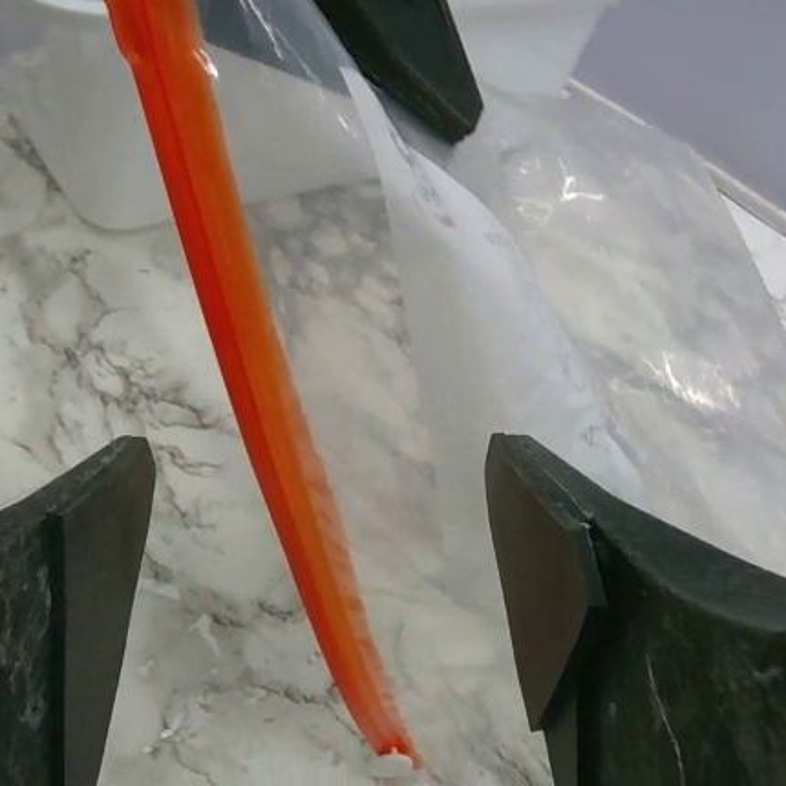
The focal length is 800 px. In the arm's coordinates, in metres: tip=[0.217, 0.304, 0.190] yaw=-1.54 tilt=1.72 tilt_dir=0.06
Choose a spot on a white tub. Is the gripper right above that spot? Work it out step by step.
White tub: pixel (74, 101)
Going straight down, the gripper lands at: (308, 500)
Gap right in the image ≈ -0.119 m
Gap up in the image ≈ 0.281 m
Image right, in the arm's axes = (cos(yaw), sin(yaw)) = (cos(-1.54), sin(-1.54)) = (0.031, -1.000)
Image up, in the arm's axes = (-sin(yaw), cos(yaw)) = (1.000, 0.031)
Move = gap right × image right + gap up × image up = -0.119 × (0.031, -1.000) + 0.281 × (1.000, 0.031) = (0.277, 0.128) m
New position = tip + move = (0.217, 0.304) + (0.277, 0.128) = (0.494, 0.432) m
Length of the move = √(0.277² + 0.128²) = 0.305 m
Lined up (within 0.02 m)? 0.305 ≥ 0.02, so no
